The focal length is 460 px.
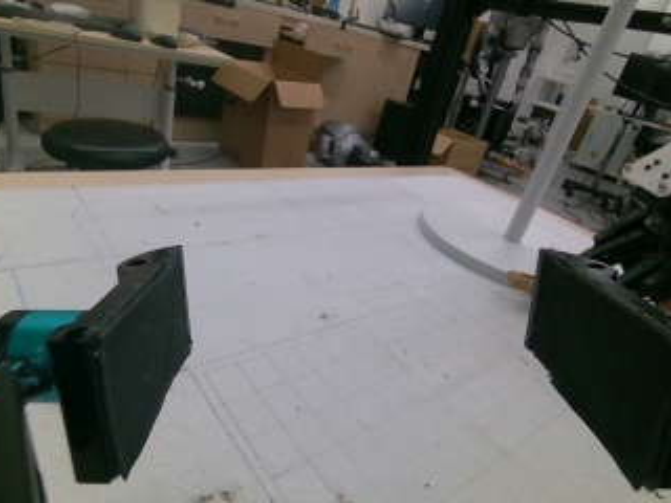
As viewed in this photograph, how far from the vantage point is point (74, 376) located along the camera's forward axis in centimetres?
6.1

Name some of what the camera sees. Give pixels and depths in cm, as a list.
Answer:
- white pole [567, 116]: 45.3 cm
- white gridded bench [290, 273]: 36.0 cm

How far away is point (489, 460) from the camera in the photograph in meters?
0.238

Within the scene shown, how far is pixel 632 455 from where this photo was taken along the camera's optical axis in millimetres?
72

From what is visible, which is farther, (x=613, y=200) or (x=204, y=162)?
(x=613, y=200)

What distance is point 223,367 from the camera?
24.9cm

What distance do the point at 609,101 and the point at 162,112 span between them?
10.922ft

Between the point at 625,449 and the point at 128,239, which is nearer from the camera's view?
the point at 625,449

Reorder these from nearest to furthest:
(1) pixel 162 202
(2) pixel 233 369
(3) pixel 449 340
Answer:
(2) pixel 233 369 < (3) pixel 449 340 < (1) pixel 162 202

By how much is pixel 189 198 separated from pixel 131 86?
5.424 feet

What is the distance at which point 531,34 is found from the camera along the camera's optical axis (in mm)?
3107

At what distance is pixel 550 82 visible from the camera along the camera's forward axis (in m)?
4.374

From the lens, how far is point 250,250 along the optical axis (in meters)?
0.377

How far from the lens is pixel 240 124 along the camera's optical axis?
2.329 m

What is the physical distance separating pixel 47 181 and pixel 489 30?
340.4 centimetres

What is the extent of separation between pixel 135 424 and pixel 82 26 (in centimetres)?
176.8

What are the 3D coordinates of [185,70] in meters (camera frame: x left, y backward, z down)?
(0.759, -2.245, -0.918)

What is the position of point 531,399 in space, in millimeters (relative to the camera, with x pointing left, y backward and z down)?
(-123, -291, 93)
